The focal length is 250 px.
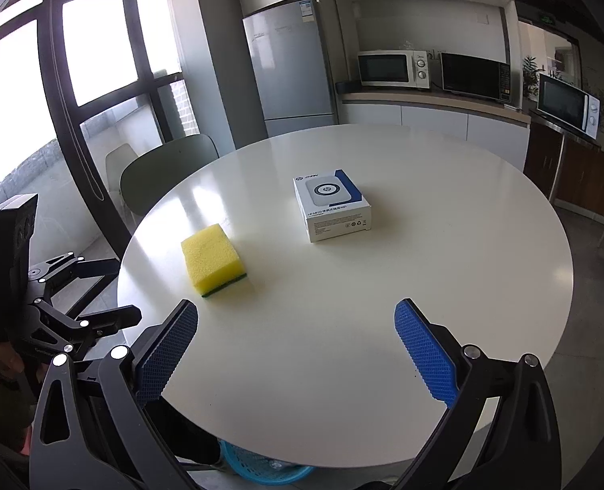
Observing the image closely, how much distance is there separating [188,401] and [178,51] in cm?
206.7

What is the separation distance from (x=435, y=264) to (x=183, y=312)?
8.96 inches

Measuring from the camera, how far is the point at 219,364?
0.182 meters

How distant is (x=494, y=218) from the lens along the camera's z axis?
25.7 cm

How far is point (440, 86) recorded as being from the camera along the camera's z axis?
3.690 feet

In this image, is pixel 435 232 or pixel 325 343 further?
pixel 435 232

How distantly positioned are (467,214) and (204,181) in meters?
0.506

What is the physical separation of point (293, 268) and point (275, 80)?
148.1cm

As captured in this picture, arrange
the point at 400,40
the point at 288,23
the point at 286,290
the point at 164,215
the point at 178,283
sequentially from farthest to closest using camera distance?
the point at 400,40 → the point at 288,23 → the point at 164,215 → the point at 178,283 → the point at 286,290

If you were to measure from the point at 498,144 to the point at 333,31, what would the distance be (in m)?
1.177

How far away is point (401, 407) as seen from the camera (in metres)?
0.133

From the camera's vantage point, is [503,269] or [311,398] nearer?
[311,398]

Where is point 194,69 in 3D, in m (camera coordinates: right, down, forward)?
(-0.759, -1.242, 1.296)

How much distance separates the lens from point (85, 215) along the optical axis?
1803 mm

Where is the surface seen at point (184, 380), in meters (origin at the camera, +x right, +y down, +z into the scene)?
(-0.099, 0.118, 0.170)

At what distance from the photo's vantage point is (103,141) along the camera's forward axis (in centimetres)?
121.9

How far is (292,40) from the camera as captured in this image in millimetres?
1065

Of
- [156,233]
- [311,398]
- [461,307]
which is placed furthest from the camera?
[156,233]

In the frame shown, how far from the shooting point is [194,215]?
0.388 meters

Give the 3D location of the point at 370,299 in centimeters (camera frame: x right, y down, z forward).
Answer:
(6.1, 4.9, 21.1)

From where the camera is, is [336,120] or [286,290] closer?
[286,290]

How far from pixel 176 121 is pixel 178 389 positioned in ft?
6.518

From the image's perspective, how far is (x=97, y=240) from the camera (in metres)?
1.996
